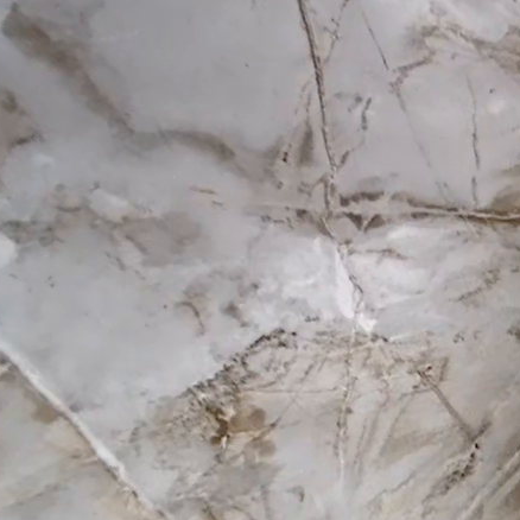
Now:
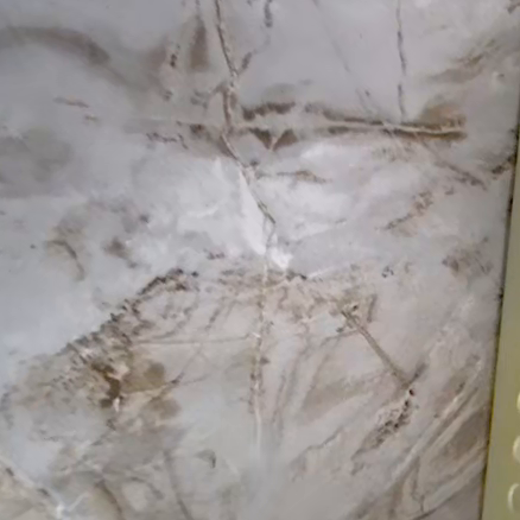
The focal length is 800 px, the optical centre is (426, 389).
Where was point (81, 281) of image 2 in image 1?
[201, 336]
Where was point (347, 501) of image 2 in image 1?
out of view
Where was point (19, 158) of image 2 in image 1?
[160, 234]
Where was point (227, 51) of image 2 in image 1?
[329, 150]
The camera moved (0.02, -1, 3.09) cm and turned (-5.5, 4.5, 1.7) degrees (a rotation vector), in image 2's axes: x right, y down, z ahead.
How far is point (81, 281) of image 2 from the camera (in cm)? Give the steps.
Match in image 1: (201, 336)
Lens distortion: small, but non-square pixels can throw off triangulation
Estimated depth ~ 21.0 cm
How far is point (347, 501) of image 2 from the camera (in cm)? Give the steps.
Match in image 1: out of view, so can't triangulate
Estimated depth ~ 25.5 cm
